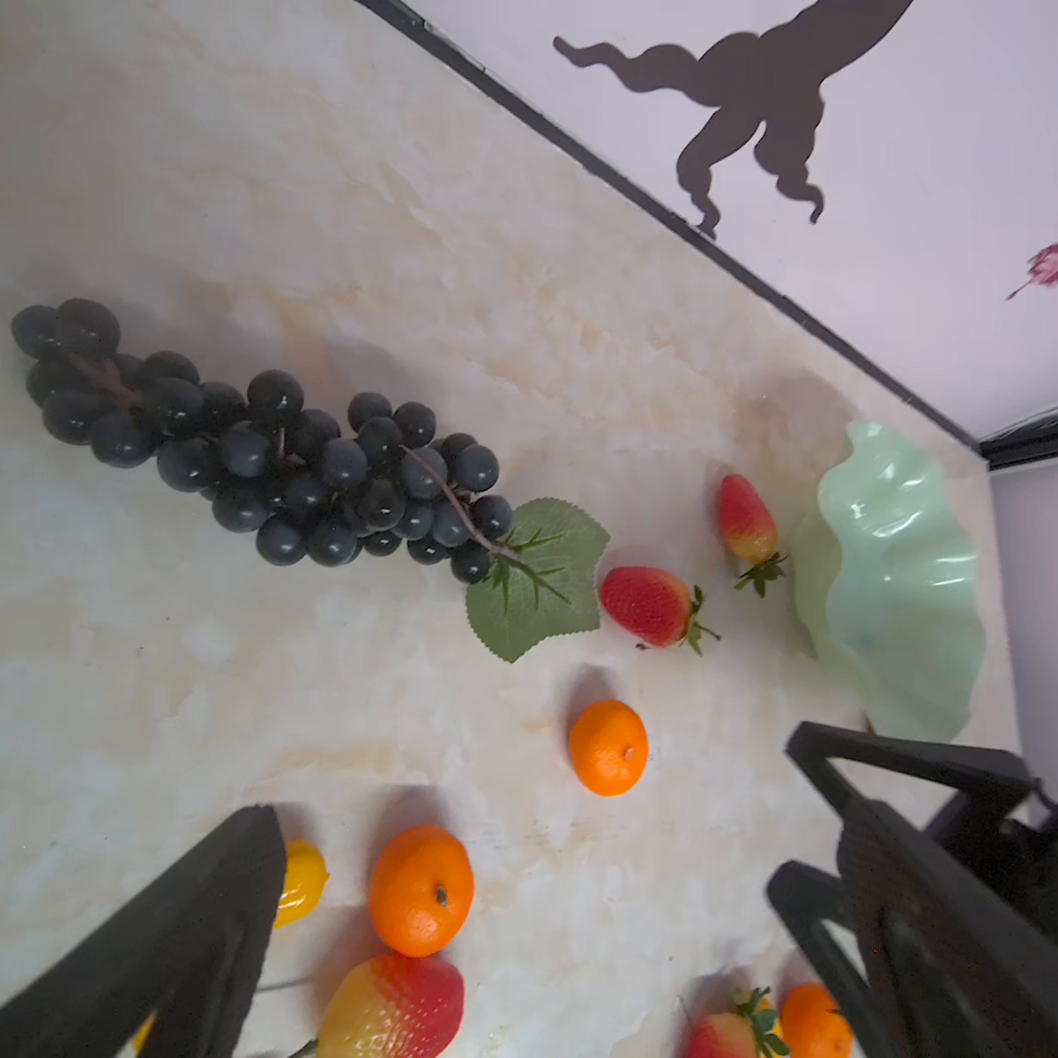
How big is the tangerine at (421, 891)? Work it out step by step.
Actual span ≈ 4.1 cm
Edge pixels: (374, 867), (467, 914)
Span in pixels = sqrt((467 - 374)^2 + (914 - 867)^2) = 104 px
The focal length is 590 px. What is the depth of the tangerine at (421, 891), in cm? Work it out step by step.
Distance from the camera = focal length * actual span / span in pixels = 590 * 4.1 / 104 = 23.3 cm
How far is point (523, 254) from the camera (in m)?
0.36
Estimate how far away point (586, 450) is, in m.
0.36
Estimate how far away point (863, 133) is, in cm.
42.9
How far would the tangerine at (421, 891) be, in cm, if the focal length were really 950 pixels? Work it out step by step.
Distance from the camera = focal length * actual span / span in pixels = 950 * 4.1 / 104 = 37.5 cm
